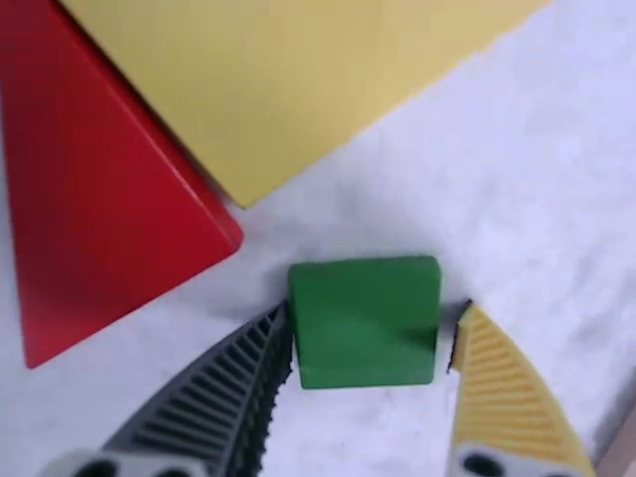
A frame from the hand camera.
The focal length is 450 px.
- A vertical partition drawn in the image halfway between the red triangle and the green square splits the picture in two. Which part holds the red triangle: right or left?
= left
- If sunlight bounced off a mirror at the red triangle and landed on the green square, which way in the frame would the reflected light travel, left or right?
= right
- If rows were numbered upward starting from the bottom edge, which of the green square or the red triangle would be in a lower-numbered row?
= the green square
